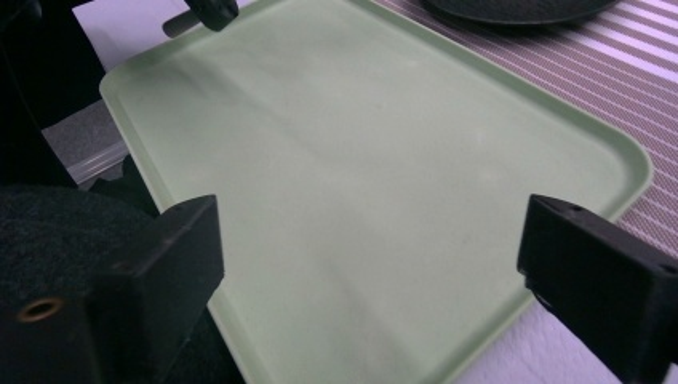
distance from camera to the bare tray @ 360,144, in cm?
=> 25.7 centimeters
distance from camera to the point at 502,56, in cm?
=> 29.8 centimeters
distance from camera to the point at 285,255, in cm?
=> 21.4 centimeters
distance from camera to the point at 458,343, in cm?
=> 17.5 centimeters
